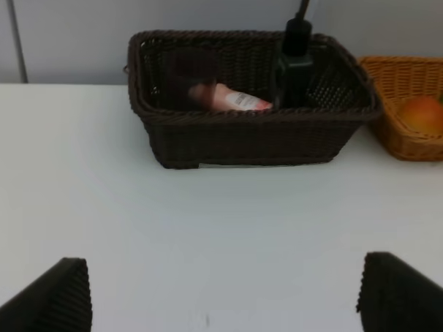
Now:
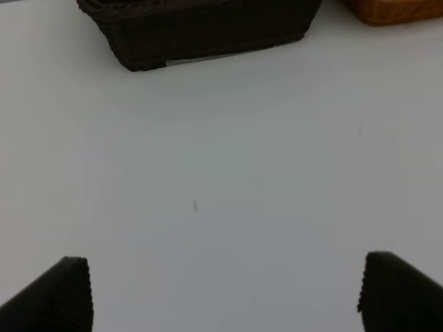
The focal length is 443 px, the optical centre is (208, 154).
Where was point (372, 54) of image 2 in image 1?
[398, 187]
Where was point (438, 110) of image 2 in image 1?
out of view
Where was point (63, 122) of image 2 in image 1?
[93, 208]
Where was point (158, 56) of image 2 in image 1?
[193, 158]
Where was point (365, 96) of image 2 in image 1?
[389, 228]
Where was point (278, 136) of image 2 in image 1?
[300, 256]
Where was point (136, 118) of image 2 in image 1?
[163, 214]
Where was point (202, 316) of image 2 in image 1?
out of view
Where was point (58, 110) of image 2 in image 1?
[90, 196]
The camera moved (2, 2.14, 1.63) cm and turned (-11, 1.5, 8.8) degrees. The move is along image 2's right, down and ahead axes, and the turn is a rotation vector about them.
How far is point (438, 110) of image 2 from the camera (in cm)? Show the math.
Same point in image 1: out of view, so can't triangulate
Depth by eye ≈ 52.8 cm
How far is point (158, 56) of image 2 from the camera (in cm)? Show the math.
Same point in image 1: (193, 158)
Lens distortion: small
Without the rotation = (193, 158) rotated by (11, -1.5, -8.8) degrees = (175, 76)
Disparity in y = 76 − 56 = 20 px
Pixels from centre = 76 − 154 = -78 px
Depth = (focal length × move down − pixels from centre × move ahead) / disparity = (443 × 2.14 − (-78) × 1.63) / 20 = (948.02 − (-127.14)) / 20 = 1075.16 / 20 = 53.8 cm
